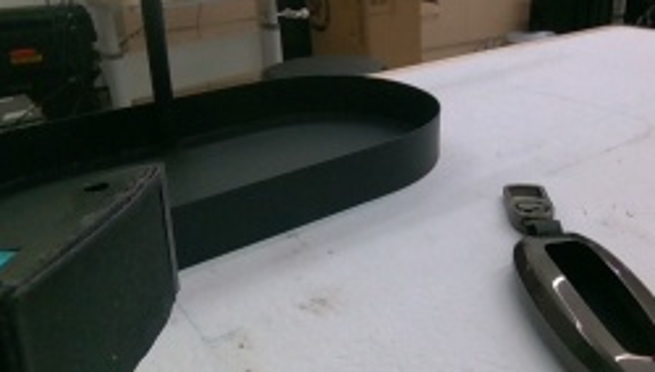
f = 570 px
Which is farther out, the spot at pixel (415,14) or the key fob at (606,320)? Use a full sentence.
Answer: Between the spot at pixel (415,14) and the key fob at (606,320), the one lying at greater depth is the spot at pixel (415,14).
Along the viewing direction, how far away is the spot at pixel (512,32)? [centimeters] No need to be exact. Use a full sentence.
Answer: Along the camera's viewing axis, the spot at pixel (512,32) is 355 centimeters out.
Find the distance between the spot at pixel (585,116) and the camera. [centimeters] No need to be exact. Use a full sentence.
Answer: From the look of it, the spot at pixel (585,116) is 42 centimeters from the camera.
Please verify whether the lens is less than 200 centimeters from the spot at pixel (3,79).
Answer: no
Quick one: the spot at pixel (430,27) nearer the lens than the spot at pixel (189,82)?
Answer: no
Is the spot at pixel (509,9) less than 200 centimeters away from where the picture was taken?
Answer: no
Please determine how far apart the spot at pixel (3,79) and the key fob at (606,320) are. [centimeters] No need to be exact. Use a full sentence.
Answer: The real-world distance between the spot at pixel (3,79) and the key fob at (606,320) is approximately 282 centimeters.
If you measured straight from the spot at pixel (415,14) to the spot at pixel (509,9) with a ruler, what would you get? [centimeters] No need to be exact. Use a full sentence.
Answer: Taking depth into account, the spot at pixel (415,14) and the spot at pixel (509,9) are 133 centimeters apart.
